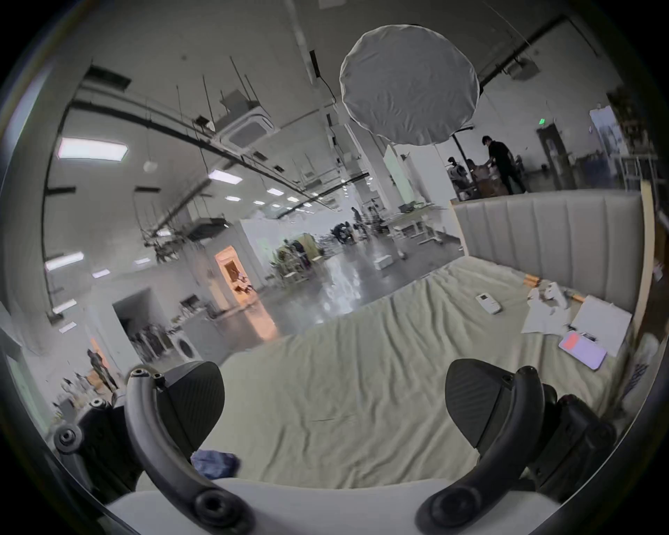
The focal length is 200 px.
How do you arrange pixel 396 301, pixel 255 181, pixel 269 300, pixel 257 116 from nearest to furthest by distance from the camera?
pixel 396 301, pixel 257 116, pixel 269 300, pixel 255 181

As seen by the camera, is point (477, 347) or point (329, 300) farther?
point (329, 300)

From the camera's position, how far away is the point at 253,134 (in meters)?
2.926

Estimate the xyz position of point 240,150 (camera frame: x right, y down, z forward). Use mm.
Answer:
(-1868, -2319, 3206)

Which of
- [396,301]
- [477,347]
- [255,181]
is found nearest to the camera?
[477,347]

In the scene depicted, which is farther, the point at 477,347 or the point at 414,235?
the point at 414,235

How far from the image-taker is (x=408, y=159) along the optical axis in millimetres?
3458

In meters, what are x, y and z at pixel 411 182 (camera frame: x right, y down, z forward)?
(1.588, -1.760, 3.662)

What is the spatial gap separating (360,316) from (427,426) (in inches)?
31.11

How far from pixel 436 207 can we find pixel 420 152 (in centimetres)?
103.3

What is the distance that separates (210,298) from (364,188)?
25.507ft

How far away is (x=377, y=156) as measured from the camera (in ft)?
18.116

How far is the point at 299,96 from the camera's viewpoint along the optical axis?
440.1 centimetres

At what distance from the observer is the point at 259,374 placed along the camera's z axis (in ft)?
3.126

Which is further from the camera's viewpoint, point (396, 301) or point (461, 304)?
point (396, 301)

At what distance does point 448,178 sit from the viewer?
7.439 feet

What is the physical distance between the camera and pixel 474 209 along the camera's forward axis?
86.4 cm

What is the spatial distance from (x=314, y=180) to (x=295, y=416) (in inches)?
335.92

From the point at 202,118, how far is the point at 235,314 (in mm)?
5982

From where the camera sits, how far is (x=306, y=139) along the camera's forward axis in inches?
269.99

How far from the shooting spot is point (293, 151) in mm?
7309

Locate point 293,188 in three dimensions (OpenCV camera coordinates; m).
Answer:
(-1.731, -3.294, 7.751)

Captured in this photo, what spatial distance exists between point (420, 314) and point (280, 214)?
8153 mm
